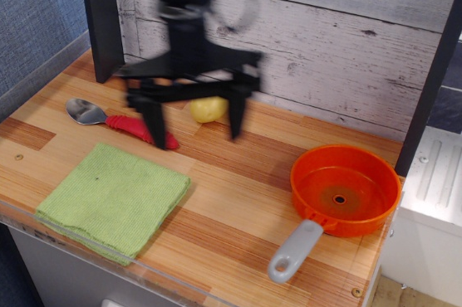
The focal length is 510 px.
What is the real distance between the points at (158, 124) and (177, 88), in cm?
3.0
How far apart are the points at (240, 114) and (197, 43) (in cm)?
6.4
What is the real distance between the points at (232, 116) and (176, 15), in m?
0.09
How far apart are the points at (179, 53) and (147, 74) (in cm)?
2.8
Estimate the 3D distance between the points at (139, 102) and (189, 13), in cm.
7.6
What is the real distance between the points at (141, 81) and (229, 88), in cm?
6.3
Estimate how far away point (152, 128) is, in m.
0.37
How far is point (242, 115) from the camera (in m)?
0.37
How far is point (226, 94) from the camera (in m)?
0.36
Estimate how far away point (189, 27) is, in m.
0.32
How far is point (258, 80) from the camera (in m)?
0.36
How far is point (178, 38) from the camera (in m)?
0.33
